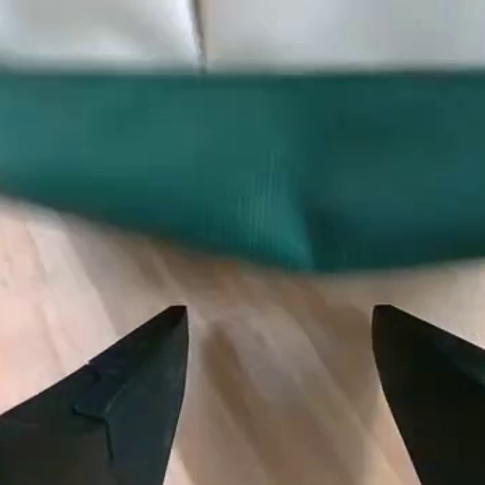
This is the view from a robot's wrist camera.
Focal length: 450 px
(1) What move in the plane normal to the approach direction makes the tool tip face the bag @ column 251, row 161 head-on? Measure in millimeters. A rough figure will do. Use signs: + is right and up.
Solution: [-9, 34]
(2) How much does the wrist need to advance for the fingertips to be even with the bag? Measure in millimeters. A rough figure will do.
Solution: 24
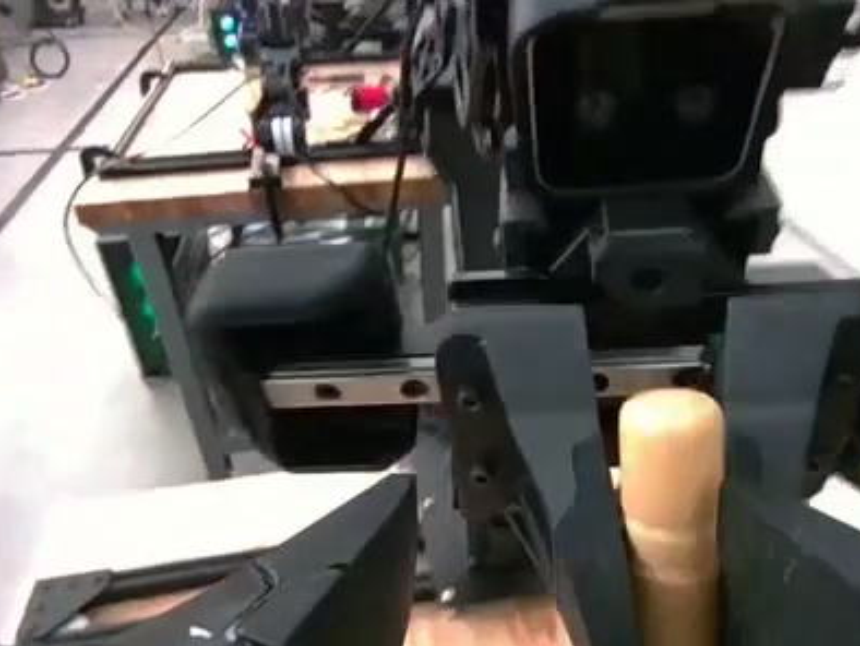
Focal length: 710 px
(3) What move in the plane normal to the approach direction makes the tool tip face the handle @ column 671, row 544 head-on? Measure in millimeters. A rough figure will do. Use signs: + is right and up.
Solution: [16, -5]
